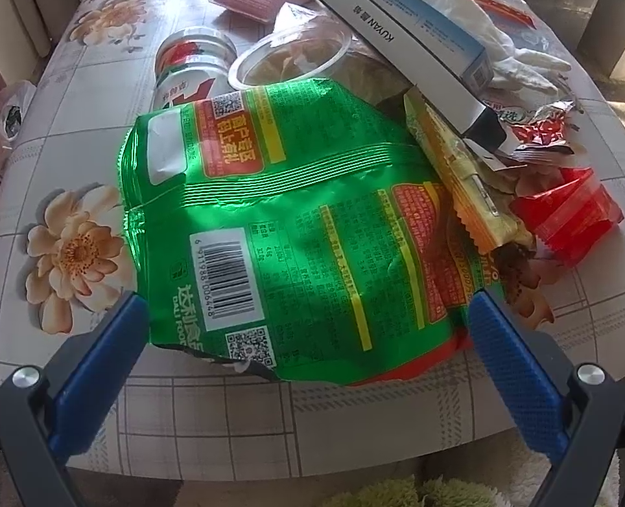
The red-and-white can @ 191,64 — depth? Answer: 0.233 m
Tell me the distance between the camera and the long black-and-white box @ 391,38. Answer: 0.214 m
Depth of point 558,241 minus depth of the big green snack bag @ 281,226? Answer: 0.040 m
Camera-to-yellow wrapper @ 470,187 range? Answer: 0.179 m
